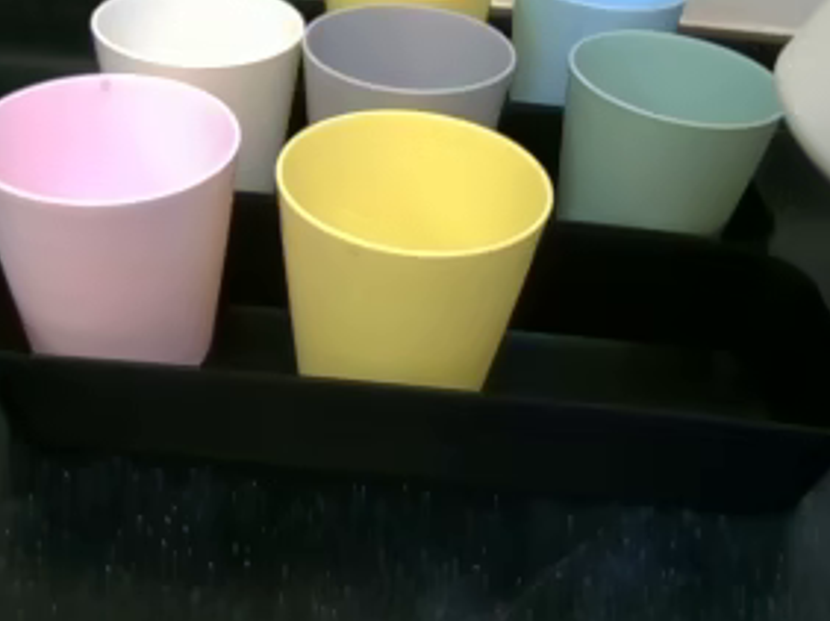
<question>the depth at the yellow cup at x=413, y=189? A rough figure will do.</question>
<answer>Looks like 29 centimetres.</answer>
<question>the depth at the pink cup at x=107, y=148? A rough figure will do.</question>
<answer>Looks like 30 centimetres.</answer>
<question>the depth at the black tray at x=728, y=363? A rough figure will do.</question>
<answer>Looks like 34 centimetres.</answer>
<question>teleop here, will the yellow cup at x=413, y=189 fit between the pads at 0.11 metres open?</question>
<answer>yes</answer>
